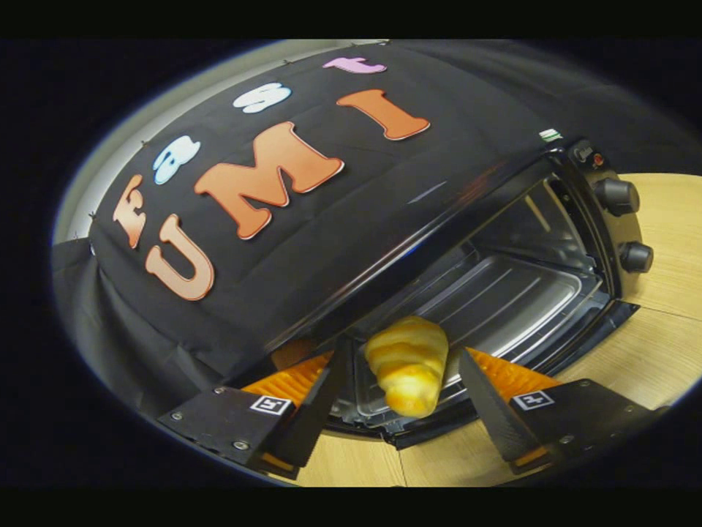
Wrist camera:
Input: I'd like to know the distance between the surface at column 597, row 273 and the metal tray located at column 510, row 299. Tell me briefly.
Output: About 9.3 cm apart.
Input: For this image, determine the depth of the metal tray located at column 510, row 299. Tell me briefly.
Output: Estimated at 18.8 cm.
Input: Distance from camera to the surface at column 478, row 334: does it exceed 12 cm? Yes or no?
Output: yes
